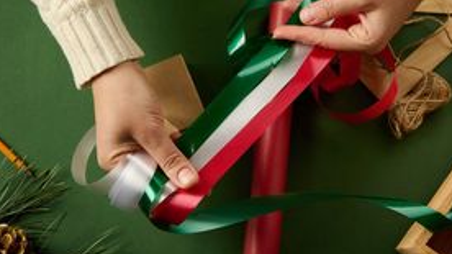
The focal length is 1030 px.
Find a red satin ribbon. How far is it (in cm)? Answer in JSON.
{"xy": [275, 108], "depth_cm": 97.8}
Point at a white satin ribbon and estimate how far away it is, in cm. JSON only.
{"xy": [144, 164], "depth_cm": 94.6}
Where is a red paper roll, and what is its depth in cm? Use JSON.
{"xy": [267, 177], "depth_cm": 104.6}
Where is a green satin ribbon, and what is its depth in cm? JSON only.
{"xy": [238, 90], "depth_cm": 98.4}
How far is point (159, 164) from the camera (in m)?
0.94
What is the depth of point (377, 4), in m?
0.97
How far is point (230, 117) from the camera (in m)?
0.97
